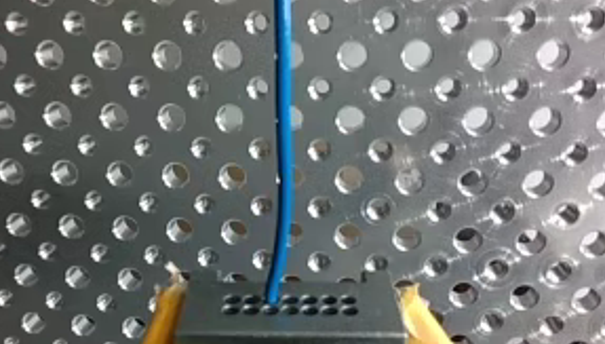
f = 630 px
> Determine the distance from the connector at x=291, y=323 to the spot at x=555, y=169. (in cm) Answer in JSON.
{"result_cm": 12.9}
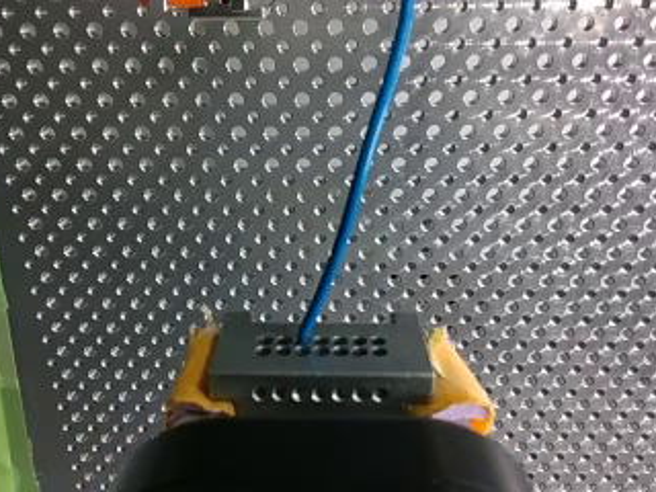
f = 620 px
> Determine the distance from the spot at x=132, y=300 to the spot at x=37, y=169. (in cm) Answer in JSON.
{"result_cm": 10.6}
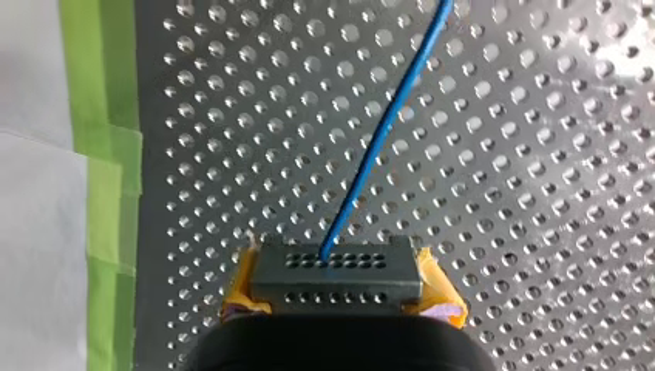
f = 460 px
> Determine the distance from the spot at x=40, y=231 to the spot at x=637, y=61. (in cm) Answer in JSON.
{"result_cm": 41.6}
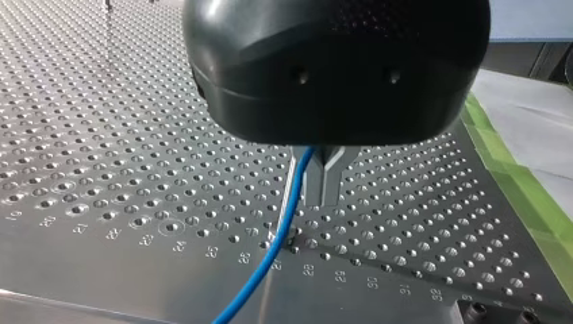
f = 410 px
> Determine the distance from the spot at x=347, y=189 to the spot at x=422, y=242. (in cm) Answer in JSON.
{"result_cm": 7.2}
